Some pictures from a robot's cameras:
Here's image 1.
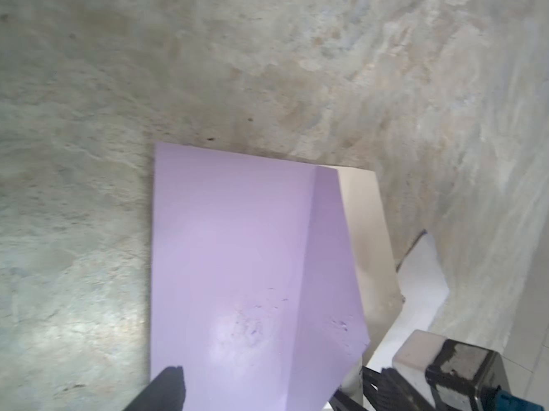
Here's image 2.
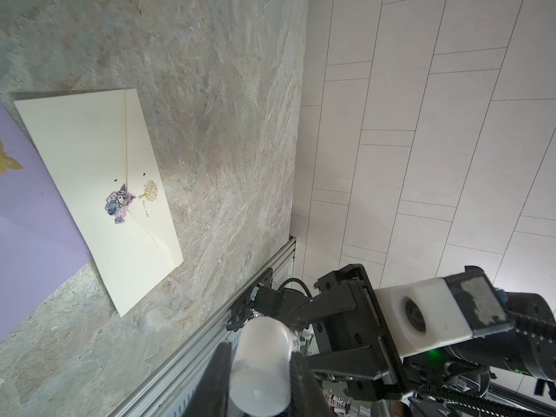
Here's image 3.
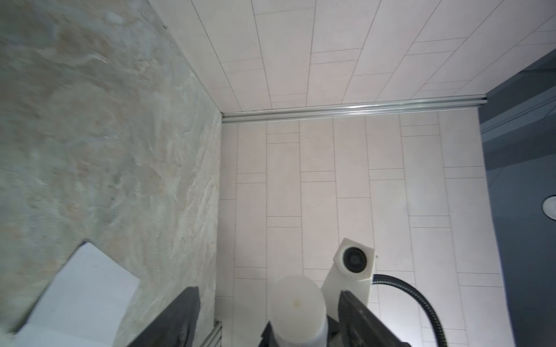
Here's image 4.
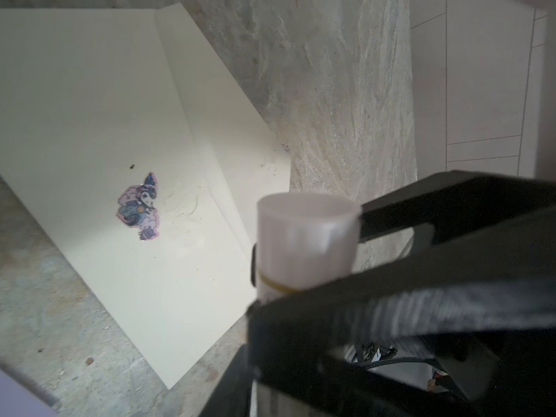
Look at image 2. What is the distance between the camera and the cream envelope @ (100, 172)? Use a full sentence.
The cream envelope @ (100, 172) appears at a camera distance of 218 mm.

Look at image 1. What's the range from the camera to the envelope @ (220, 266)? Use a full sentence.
The envelope @ (220, 266) is at a depth of 177 mm.

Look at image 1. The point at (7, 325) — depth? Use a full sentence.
Seen from the camera, the point at (7, 325) lies at a depth of 128 mm.

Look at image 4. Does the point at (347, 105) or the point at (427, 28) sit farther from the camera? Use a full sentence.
Of the point at (347, 105) and the point at (427, 28), the one sitting further away is the point at (427, 28).

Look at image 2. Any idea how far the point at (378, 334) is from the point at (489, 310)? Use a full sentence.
As the crow flies, the point at (378, 334) to the point at (489, 310) is 78 mm.

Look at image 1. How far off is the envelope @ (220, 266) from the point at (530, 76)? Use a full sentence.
Taking depth into account, the point at (530, 76) and the envelope @ (220, 266) are 481 mm apart.

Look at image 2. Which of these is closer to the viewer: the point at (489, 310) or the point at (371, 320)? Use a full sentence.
The nearer to the camera, of the point at (489, 310) and the point at (371, 320), is the point at (489, 310).

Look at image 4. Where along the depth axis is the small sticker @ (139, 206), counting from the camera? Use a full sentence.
By my estimate, the small sticker @ (139, 206) is 155 mm from the camera.

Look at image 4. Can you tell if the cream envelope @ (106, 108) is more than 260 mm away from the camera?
no

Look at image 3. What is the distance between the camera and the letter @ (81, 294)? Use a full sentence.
The distance between the lens and the letter @ (81, 294) is 243 mm.

